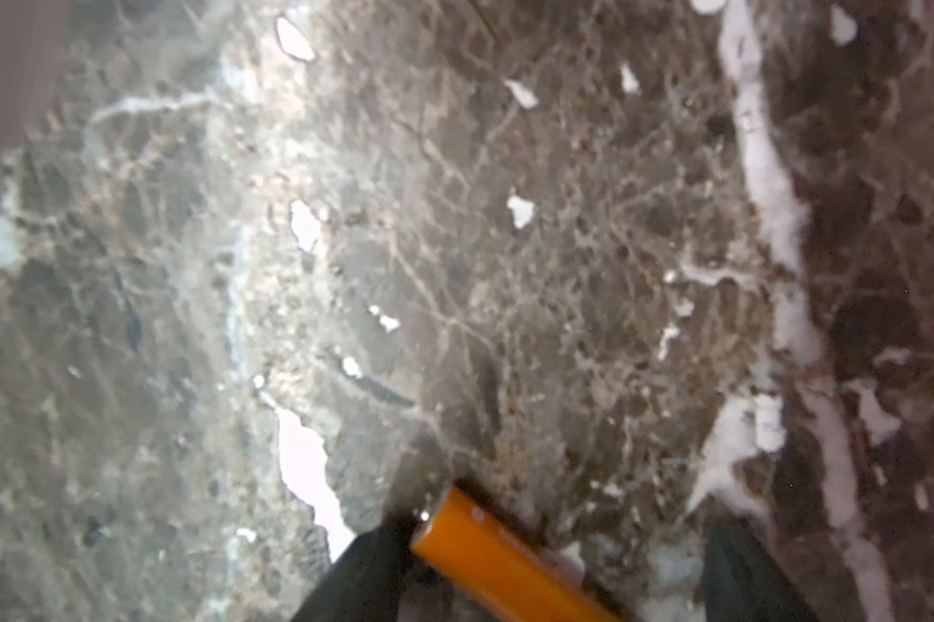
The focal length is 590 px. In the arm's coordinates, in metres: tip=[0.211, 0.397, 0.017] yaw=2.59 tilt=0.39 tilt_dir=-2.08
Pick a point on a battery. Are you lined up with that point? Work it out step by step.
Battery: pixel (534, 597)
Going straight down, the gripper lands at: (541, 565)
Error right in the image ≈ -0.001 m
Error up in the image ≈ -0.002 m
Image right, in the arm's axes = (cos(yaw), sin(yaw)) = (cos(2.59), sin(2.59)) = (-0.852, 0.524)
Image up, in the arm's axes = (-sin(yaw), cos(yaw)) = (-0.524, -0.852)
Move = error right × image right + error up × image up = -0.001 × (-0.852, 0.524) + (-0.002) × (-0.524, -0.852) = (0.002, 0.001) m
New position = tip + move = (0.211, 0.397) + (0.002, 0.001) = (0.213, 0.398) m
Length of the move = √(0.002² + 0.001²) = 0.002 m
Lined up (within 0.02 m)? 0.002 < 0.02, so yes
